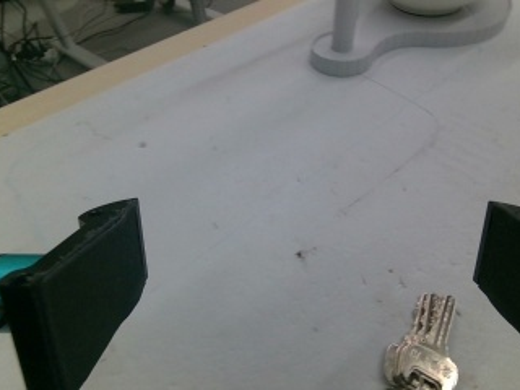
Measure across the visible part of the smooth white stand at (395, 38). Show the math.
Real size: about 16.8 cm
Endpoints: (319, 38), (488, 38)
Size in pixels = 488 - 319 = 169 px
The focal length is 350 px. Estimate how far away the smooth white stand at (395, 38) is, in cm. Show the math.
Distance from the camera = focal length * real size / size in pixels = 350 * 16.8 / 169 = 34.8 cm
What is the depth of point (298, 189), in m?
0.243
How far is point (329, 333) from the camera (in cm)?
18.2
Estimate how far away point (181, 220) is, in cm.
23.2
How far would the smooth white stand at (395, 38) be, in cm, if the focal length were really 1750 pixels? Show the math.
Distance from the camera = focal length * real size / size in pixels = 1750 * 16.8 / 169 = 174.0 cm
